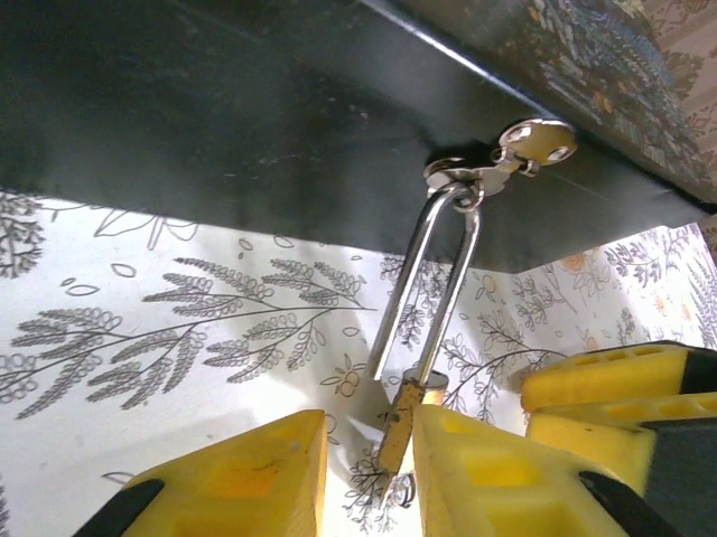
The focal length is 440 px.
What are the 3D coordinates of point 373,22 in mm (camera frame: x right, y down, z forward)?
(2, -37, 64)

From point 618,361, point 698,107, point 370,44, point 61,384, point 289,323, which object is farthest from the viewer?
point 698,107

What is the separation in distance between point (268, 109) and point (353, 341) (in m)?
0.09

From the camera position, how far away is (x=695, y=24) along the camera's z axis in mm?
526

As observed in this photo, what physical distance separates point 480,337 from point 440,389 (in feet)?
0.25

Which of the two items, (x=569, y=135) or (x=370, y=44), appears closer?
(x=370, y=44)

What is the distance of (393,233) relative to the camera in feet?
0.49

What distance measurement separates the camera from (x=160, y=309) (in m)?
0.11

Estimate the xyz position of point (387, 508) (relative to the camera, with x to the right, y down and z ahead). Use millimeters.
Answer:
(8, 74, 134)

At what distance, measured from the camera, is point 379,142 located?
0.10 metres

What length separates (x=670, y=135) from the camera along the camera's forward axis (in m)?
0.14

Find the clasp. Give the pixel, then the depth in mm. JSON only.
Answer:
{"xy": [471, 176], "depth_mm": 105}

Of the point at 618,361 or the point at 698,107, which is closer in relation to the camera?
the point at 618,361

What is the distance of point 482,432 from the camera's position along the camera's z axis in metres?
0.08

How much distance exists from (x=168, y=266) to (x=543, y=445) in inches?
3.84

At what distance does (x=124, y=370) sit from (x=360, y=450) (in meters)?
0.07

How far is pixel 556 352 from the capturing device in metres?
0.22

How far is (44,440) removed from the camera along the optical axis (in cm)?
8.9
